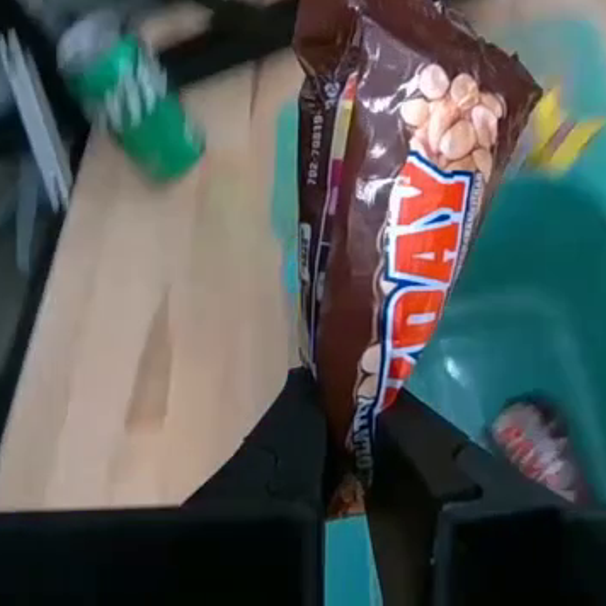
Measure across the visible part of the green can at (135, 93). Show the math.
Real size ≈ 6.4 cm
Edges: (92, 121), (164, 76)
Size in the image = √((164 − 92)² + (121 − 76)²) = 85 px
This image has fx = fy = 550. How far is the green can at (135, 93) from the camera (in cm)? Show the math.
Distance from the camera = focal length × real size ÷ size in the image = 550 × 6.4 ÷ 85 = 41.4 cm
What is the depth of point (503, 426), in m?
0.261
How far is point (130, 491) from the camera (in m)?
0.325
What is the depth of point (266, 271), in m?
0.379
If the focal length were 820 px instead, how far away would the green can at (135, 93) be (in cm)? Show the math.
Distance from the camera = focal length × real size ÷ size in the image = 820 × 6.4 ÷ 85 = 61.7 cm
